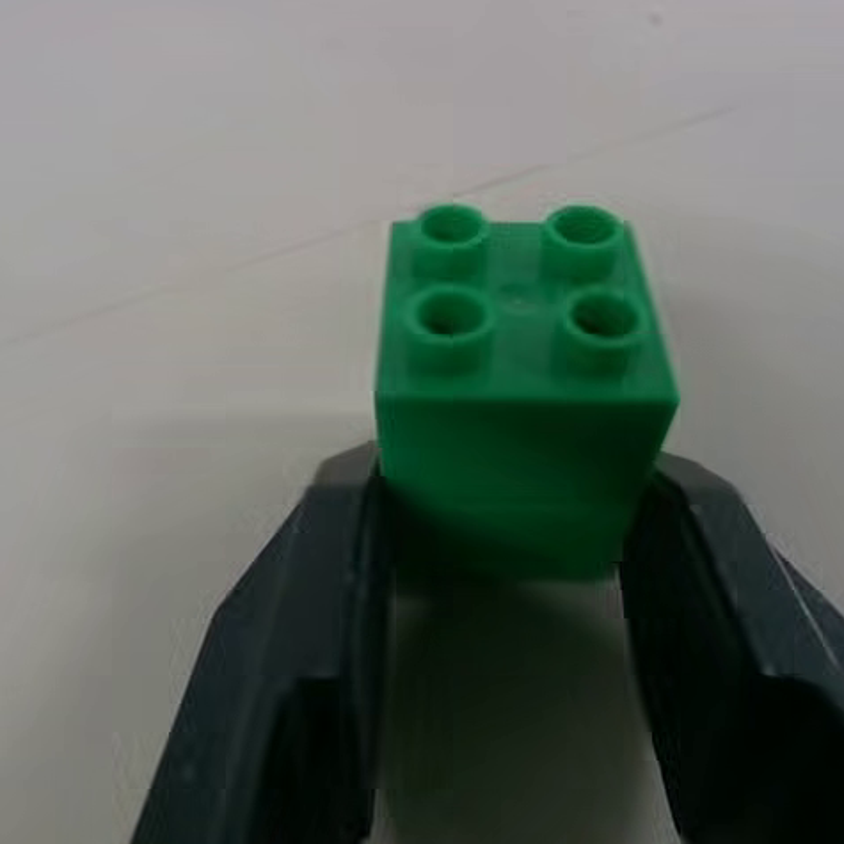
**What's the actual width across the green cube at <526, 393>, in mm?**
30 millimeters

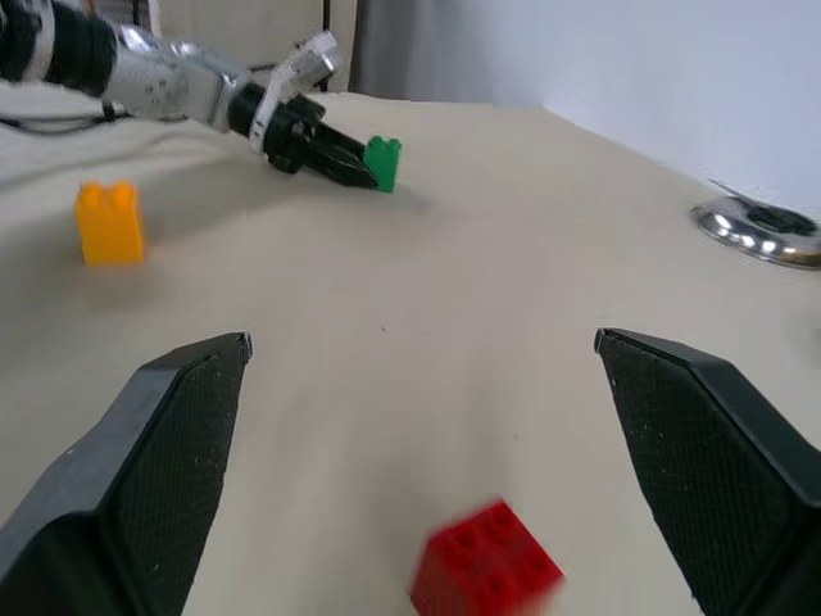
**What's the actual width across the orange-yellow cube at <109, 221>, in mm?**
34 millimeters

